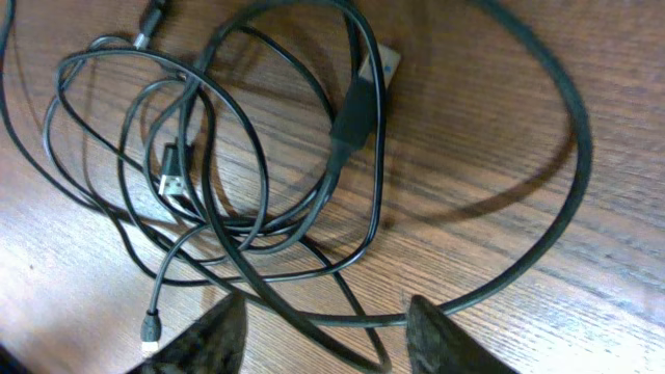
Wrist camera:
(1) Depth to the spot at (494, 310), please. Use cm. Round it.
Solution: 13
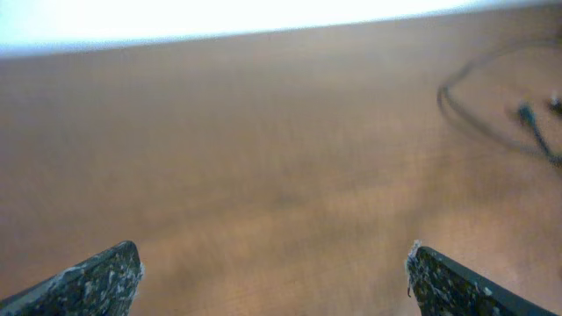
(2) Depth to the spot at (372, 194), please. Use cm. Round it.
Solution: 26
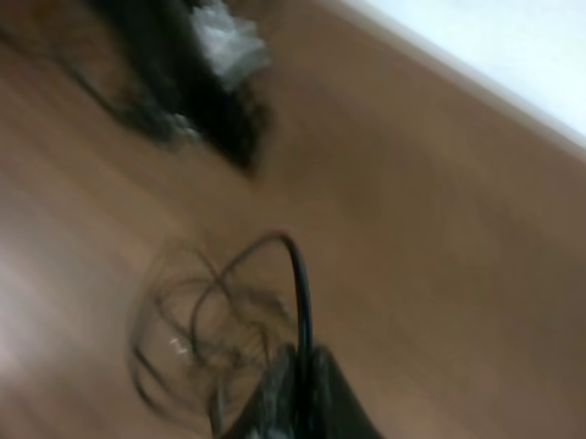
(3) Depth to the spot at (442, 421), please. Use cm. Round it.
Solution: 42
